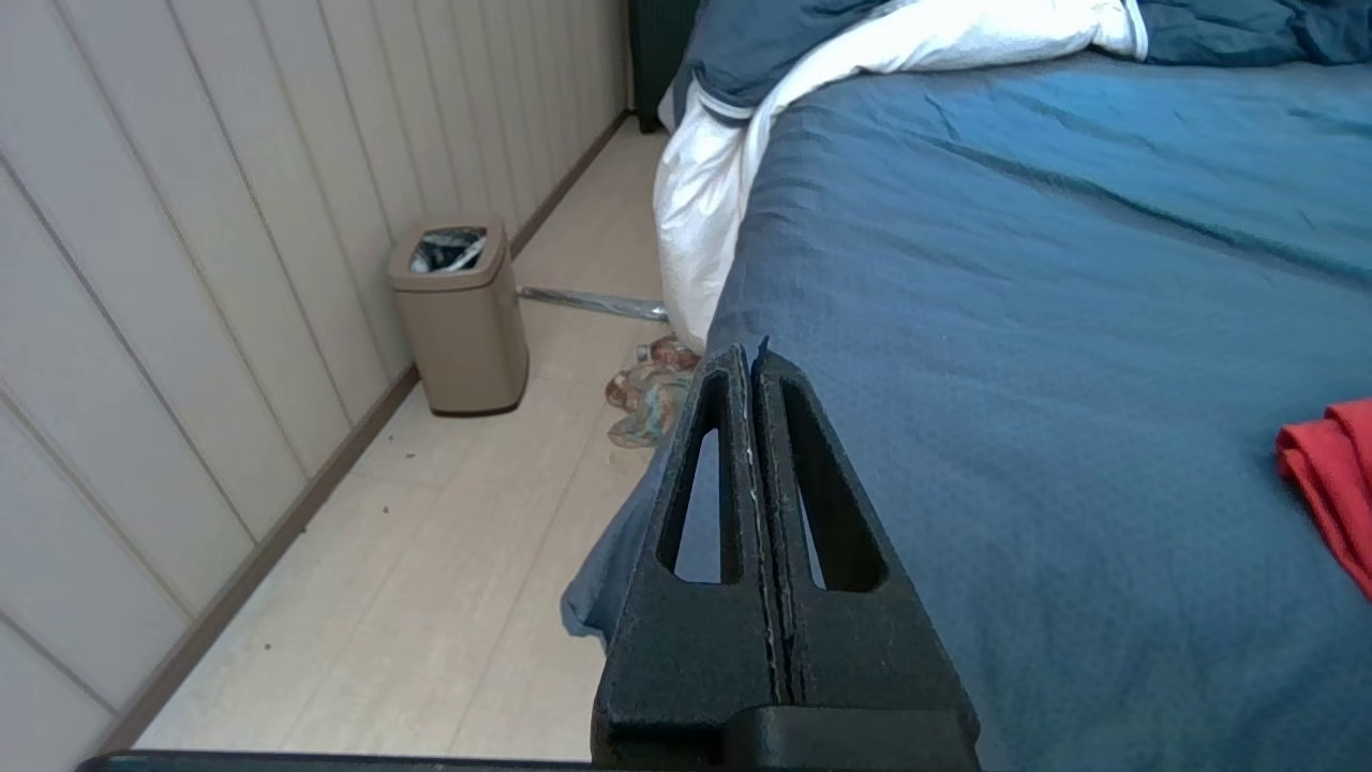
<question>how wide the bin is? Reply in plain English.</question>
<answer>For the bin, the width is 15.8 cm.</answer>
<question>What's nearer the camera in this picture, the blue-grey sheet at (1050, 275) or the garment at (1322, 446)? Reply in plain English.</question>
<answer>Of the blue-grey sheet at (1050, 275) and the garment at (1322, 446), the lower depth value goes to the garment.</answer>
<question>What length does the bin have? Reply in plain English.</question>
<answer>The longest visible dimension of the bin is 29.5 cm.</answer>
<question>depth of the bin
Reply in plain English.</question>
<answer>The z-distance from the camera to the bin is 96.4 cm.</answer>
